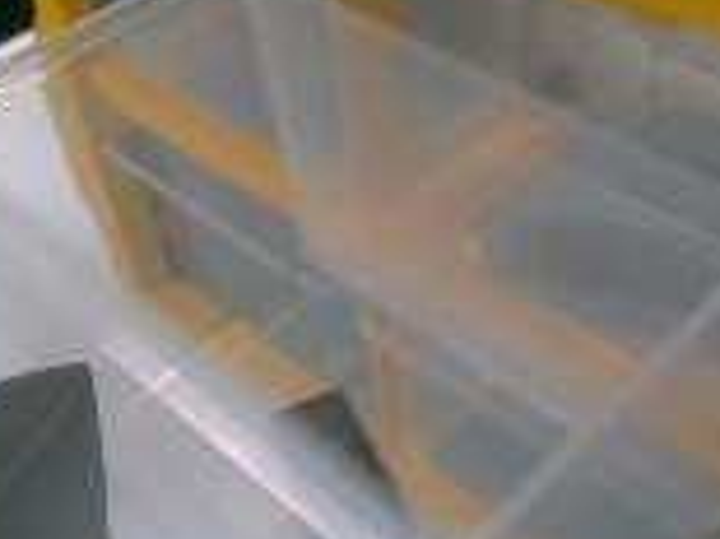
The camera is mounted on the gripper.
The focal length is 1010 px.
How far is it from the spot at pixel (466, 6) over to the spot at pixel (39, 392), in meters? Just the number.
0.164
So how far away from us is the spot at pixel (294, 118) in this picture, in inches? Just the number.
8.3
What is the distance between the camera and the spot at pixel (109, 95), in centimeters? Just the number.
18.8
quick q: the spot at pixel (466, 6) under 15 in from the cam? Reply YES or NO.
YES
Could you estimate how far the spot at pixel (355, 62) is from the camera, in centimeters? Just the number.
18.9
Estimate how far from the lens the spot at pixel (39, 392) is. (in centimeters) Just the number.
8.9
